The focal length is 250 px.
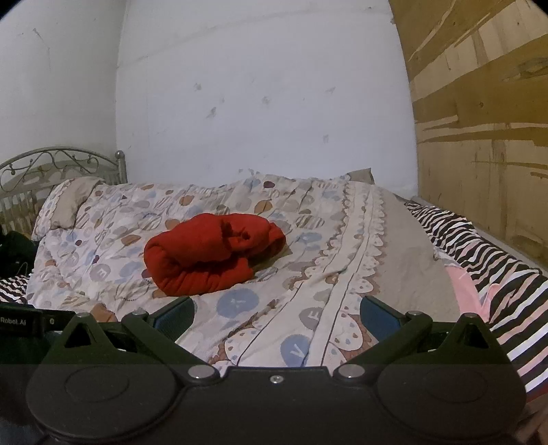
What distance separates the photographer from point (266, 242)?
1.552 feet

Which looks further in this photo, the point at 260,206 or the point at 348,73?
the point at 348,73

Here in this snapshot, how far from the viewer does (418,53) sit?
1.029 meters

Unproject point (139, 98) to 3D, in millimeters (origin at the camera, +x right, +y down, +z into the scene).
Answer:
(-1170, -1176, 1718)

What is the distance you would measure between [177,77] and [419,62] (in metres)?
1.719

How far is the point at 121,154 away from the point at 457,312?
2378mm

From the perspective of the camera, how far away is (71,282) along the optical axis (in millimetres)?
488

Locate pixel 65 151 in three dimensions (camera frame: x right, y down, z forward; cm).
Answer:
(-151.6, -60.4, 129.0)

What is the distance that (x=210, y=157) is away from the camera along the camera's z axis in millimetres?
1758

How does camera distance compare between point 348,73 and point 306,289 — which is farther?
point 348,73

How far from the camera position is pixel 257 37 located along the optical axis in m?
1.435

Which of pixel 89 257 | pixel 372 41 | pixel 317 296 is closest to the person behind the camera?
pixel 317 296

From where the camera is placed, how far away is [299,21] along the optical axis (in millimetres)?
1343

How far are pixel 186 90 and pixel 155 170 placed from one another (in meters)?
0.693

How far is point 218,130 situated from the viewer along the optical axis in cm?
169.0

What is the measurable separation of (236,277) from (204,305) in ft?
0.241

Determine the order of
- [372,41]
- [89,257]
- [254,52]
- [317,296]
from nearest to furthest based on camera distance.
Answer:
[317,296]
[89,257]
[372,41]
[254,52]

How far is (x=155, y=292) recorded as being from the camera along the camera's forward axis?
0.420 metres

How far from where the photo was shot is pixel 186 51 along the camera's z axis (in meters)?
1.540

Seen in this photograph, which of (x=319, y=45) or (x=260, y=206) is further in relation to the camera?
(x=319, y=45)

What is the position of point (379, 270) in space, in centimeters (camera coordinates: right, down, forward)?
(15.9, 5.4, 37.6)

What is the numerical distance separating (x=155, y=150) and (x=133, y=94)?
0.613 metres

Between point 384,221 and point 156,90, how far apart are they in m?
2.012
